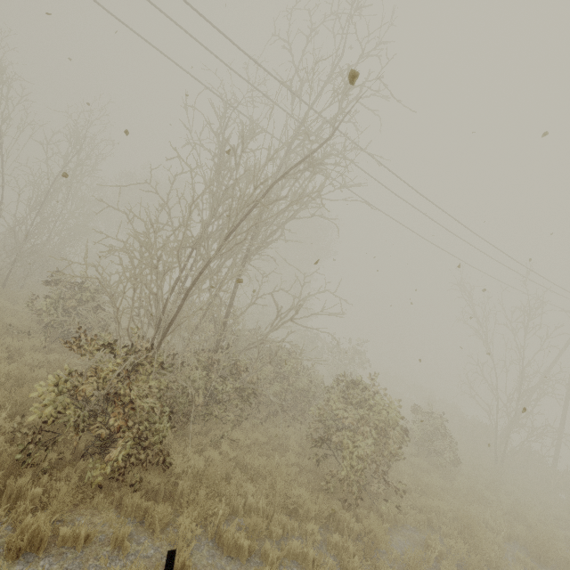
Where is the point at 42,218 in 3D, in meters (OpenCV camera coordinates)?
(-12.41, -3.39, 14.57)

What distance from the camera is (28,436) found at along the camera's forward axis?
4508 millimetres

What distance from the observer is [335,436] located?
7941 millimetres

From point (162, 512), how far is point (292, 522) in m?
2.63

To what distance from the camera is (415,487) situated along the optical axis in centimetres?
979

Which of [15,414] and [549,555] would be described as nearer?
[15,414]

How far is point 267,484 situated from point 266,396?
13.4ft

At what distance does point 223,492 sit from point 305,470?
3.41 meters

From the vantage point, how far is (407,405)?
941 inches

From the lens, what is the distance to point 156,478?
5598 millimetres

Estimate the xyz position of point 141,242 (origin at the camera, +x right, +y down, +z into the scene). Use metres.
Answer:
(-3.00, -0.88, 5.94)

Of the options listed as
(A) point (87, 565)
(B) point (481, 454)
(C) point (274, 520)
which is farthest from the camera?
(B) point (481, 454)

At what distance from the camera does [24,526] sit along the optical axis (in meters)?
3.80

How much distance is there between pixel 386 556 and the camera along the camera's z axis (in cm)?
616

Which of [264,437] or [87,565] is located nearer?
[87,565]

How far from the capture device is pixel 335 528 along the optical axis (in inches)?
250

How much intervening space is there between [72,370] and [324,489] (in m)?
6.40

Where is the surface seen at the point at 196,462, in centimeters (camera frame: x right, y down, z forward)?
(-199, 399, 640)

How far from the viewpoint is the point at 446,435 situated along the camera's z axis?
12.4 meters

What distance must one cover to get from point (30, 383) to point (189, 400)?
3.94 metres

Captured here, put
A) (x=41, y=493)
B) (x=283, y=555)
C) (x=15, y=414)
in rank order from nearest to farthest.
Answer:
1. (x=41, y=493)
2. (x=283, y=555)
3. (x=15, y=414)

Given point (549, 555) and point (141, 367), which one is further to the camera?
point (549, 555)

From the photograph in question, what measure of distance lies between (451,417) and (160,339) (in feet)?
80.2
